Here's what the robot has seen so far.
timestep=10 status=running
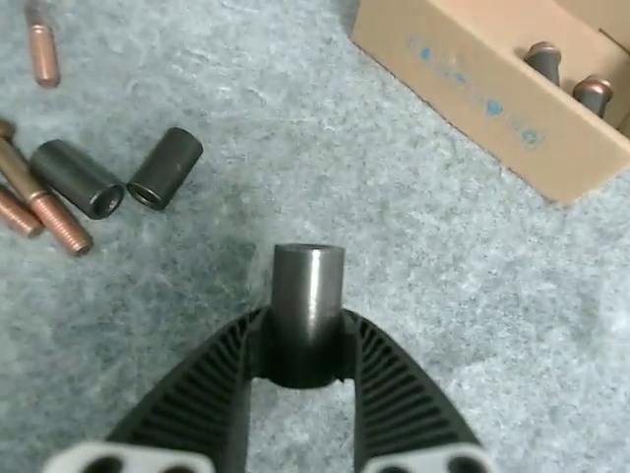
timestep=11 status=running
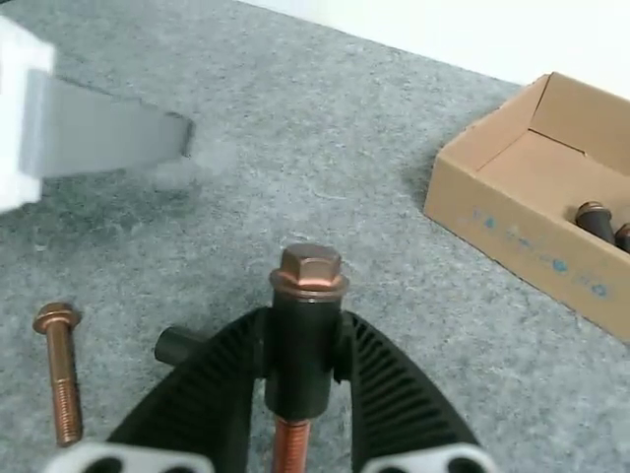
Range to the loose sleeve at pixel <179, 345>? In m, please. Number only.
0.222
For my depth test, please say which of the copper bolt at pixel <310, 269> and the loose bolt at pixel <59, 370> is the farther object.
loose bolt
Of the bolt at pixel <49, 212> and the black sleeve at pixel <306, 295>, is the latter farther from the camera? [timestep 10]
no
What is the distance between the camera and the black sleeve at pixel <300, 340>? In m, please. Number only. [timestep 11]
0.114
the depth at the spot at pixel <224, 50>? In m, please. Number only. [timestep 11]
0.465
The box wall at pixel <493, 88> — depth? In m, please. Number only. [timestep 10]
0.213
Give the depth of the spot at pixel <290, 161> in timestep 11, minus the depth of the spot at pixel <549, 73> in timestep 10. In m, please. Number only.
0.091
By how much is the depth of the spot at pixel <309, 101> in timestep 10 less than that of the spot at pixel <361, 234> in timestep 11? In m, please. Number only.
0.059
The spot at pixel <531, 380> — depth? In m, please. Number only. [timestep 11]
0.224
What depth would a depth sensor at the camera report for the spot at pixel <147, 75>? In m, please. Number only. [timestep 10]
0.221
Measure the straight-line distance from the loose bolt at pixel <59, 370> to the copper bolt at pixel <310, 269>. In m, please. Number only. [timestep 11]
0.173
